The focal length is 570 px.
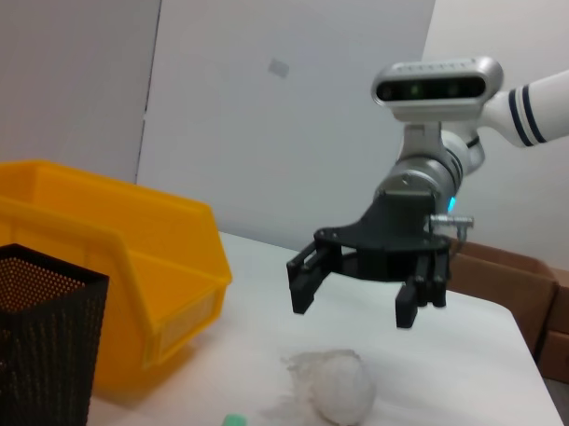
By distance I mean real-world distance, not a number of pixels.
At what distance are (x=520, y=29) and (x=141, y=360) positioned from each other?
2.455 metres

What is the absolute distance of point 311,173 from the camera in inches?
34.53

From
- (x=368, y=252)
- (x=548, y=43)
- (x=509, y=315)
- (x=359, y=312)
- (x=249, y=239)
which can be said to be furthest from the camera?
(x=548, y=43)

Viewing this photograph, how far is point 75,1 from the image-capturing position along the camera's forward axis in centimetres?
66.7

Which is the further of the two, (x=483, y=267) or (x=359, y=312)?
(x=483, y=267)

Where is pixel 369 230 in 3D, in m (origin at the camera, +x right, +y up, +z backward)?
(0.061, -0.013, -0.406)

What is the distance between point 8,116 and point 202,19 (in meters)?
0.357

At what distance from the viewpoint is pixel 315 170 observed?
2.871ft

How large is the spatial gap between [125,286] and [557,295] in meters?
2.349

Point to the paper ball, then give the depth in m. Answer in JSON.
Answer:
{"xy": [340, 387], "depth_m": 0.418}

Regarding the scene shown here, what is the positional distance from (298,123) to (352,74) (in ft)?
0.353

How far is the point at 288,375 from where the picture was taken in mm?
486

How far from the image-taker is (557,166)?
8.428ft

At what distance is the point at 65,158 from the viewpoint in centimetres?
72.0

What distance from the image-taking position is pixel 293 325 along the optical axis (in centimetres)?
58.7

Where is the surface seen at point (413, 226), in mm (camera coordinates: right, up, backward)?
(91, -9, -401)

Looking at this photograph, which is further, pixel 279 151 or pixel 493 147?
pixel 493 147

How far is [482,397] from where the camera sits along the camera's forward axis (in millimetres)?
518
